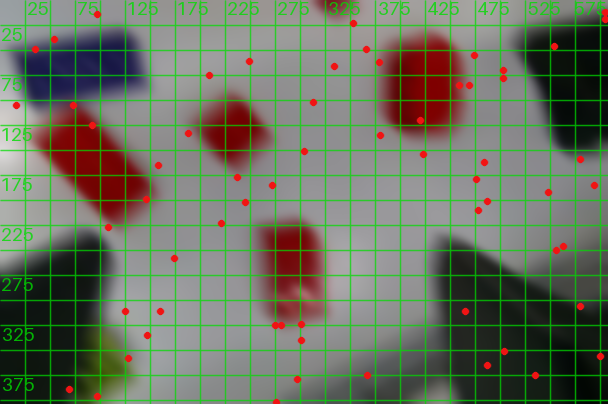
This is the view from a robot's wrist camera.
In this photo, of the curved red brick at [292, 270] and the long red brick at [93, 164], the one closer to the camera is the long red brick.
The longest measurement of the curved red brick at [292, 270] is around 6.0 cm.
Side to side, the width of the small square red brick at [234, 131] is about 3.3 cm.
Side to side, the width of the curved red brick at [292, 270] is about 3.5 cm.
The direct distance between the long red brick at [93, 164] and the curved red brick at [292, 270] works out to 13.4 cm.
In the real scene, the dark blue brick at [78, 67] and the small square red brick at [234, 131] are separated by 9.3 cm, point to point.
